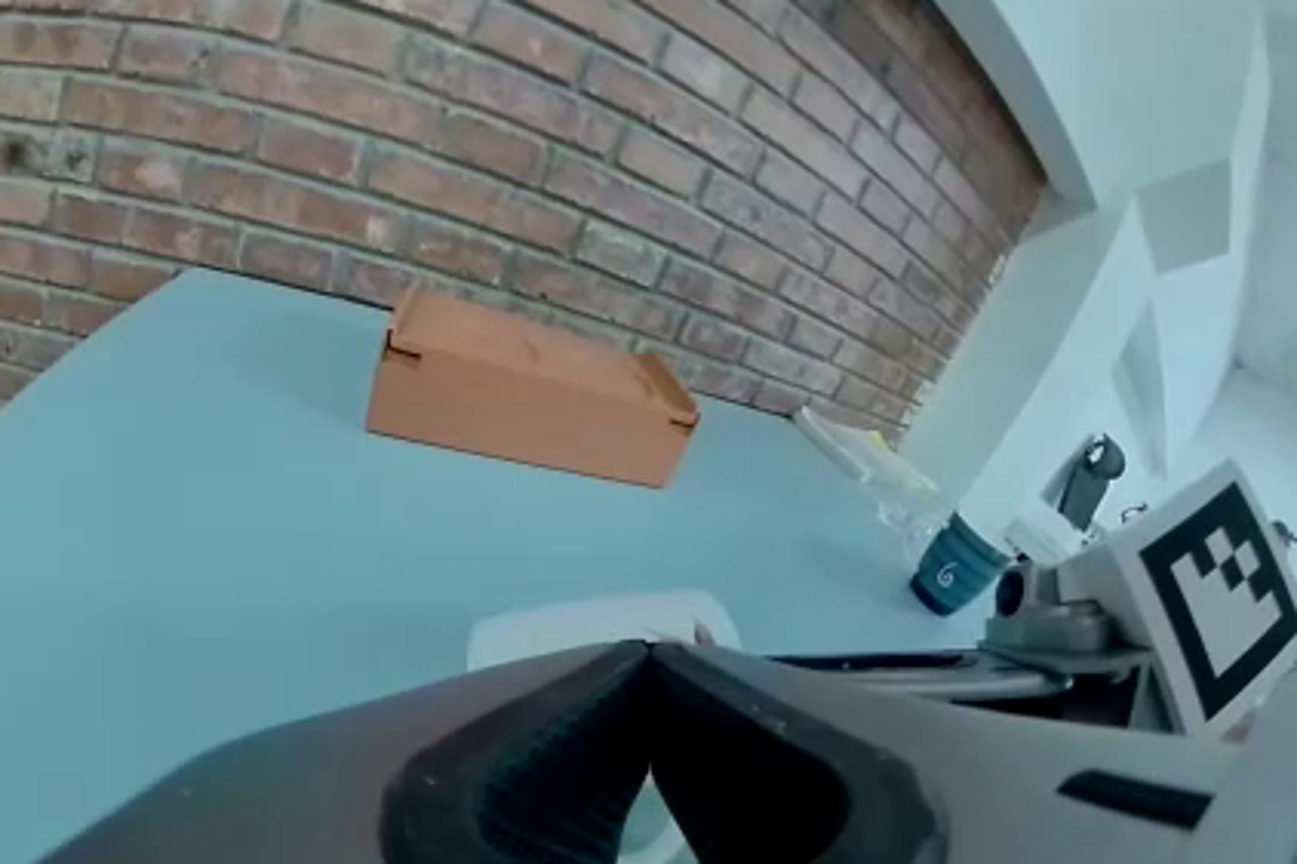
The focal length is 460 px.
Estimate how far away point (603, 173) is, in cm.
47.6
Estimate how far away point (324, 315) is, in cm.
40.5
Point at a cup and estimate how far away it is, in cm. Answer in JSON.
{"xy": [957, 567], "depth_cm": 37.3}
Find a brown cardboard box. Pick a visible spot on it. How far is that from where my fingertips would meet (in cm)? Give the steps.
Where the fingertips would meet: pixel (663, 635), depth ≈ 11.0 cm
Brown cardboard box: pixel (530, 388), depth ≈ 30.9 cm
Forward = object depth − fingertip depth = 30.9 − 11.0 = 19.9 cm
Right of the fingertips ≈ -7.7 cm
Down from the fingertips ≈ -7.6 cm
Distance = √(forward² + right² + down²) = √(19.9² + (-7.7)² + (-7.6)²) = 22.7 cm
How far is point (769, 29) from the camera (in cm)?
43.5
